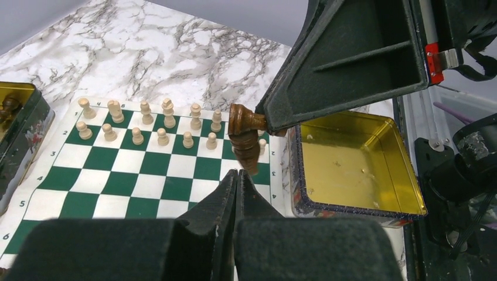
Operator: Would lining up on the shallow rectangular gold metal tin at column 354, row 178 mean heading right?
A) Yes B) No
Robot: A)
Operator: How far should you strafe to line up with the green-and-white checkered board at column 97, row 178?
A) left: 7.7 inches B) right: 7.7 inches
Robot: A)
Operator: Distance from the jaw tips to the shallow rectangular gold metal tin at column 354, row 178 along the approach axis?
A) 2.1 inches B) 3.3 inches C) 5.2 inches
Robot: C)
Operator: What forward advance puts the fingertips level with the green-and-white checkered board?
A) 6.9 inches B) 4.0 inches
Robot: B)
